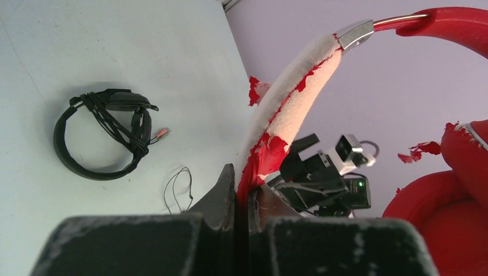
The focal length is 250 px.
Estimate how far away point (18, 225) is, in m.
0.372
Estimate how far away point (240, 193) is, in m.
0.096
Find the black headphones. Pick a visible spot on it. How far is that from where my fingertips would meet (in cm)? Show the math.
Where the fingertips would meet: pixel (242, 168), depth ≈ 14.9 cm
Black headphones: pixel (117, 100), depth ≈ 47.7 cm
Forward = object depth - fingertip depth = 47.7 - 14.9 = 32.8 cm
Right of the fingertips ≈ -24.6 cm
Down from the fingertips ≈ -9.3 cm
Total distance = sqrt(forward^2 + right^2 + down^2) = sqrt(32.8^2 + (-24.6)^2 + (-9.3)^2) = 42.0 cm
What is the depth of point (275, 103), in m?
0.095
